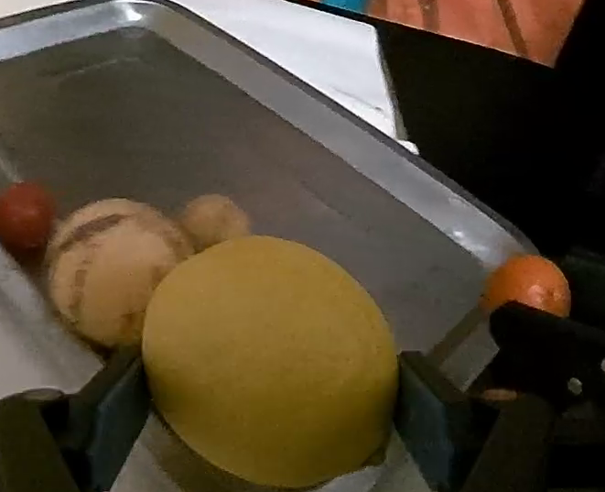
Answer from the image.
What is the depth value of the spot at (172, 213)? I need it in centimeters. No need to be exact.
28

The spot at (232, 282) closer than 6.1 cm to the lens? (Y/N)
N.

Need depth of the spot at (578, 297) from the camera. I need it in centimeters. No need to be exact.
21

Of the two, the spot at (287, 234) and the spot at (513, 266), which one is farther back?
spot at (287, 234)

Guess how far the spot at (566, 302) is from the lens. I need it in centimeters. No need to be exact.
21

